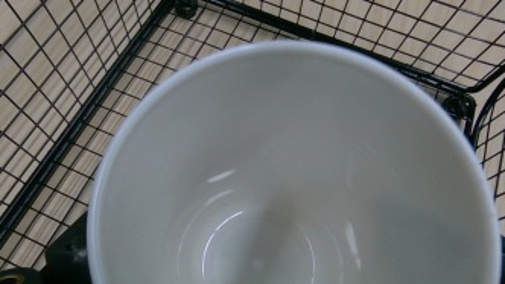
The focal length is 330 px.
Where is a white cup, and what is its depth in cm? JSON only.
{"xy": [236, 155], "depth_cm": 9.6}
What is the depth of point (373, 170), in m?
0.080
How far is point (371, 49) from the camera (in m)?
0.214
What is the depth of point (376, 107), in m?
0.070
